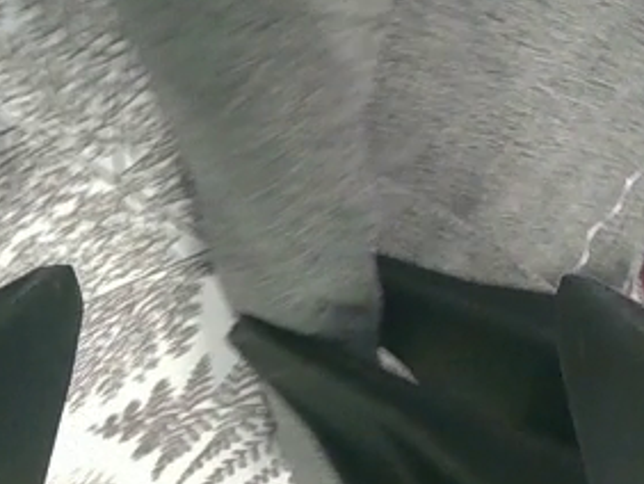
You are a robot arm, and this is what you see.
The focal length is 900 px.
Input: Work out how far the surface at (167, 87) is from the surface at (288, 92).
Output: about 2.2 centimetres
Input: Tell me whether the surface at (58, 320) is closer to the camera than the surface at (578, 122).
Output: yes
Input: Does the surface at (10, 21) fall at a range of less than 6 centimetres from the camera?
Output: no
